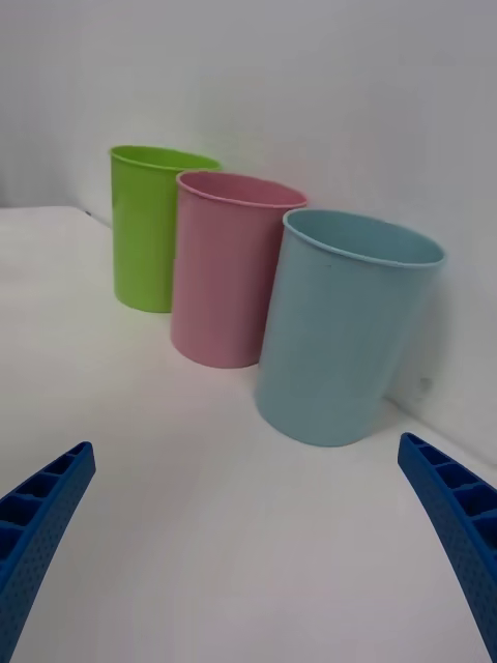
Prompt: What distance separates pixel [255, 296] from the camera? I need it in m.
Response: 0.497 m

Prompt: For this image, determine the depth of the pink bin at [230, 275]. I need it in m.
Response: 0.477 m

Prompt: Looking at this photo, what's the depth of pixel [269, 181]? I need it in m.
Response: 0.556 m

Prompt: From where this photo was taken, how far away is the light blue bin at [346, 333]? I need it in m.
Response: 0.375 m

